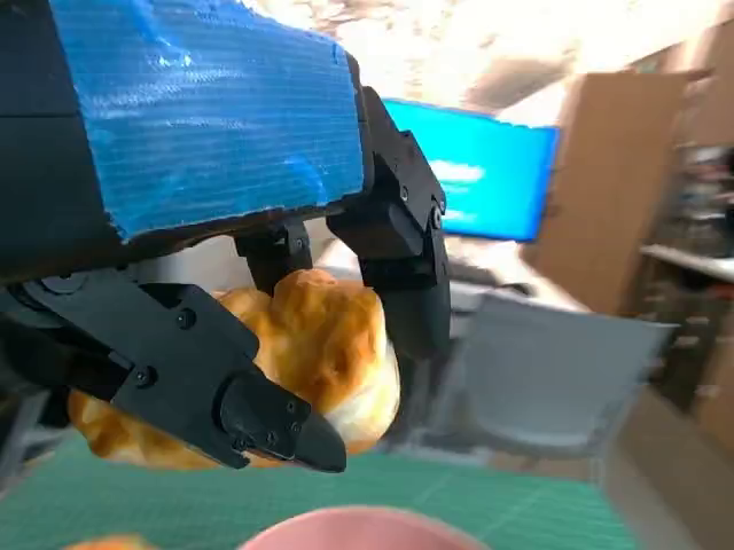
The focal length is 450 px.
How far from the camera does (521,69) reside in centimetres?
471.8

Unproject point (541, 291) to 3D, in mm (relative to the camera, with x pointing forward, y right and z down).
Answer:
(1312, 515, 41)

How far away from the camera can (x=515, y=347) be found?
1.012 meters

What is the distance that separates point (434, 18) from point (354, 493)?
5351mm

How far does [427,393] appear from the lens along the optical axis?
1187mm

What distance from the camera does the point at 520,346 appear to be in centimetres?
100.9

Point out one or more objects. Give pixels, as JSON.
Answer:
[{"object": "golden bread", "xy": [315, 343]}]

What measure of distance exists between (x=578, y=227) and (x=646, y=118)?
103.0 centimetres

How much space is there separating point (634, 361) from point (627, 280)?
3.187 m

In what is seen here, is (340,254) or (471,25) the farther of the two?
(471,25)

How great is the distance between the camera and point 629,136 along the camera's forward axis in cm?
380.0

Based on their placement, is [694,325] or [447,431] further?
[694,325]

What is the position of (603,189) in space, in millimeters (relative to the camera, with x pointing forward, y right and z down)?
(3952, 2105, -780)

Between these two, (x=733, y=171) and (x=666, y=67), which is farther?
(x=666, y=67)

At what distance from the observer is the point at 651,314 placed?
113.99 inches

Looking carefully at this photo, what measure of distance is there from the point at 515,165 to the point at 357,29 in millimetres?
4324

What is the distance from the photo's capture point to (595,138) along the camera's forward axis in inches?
159.35

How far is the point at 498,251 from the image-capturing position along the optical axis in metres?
1.751
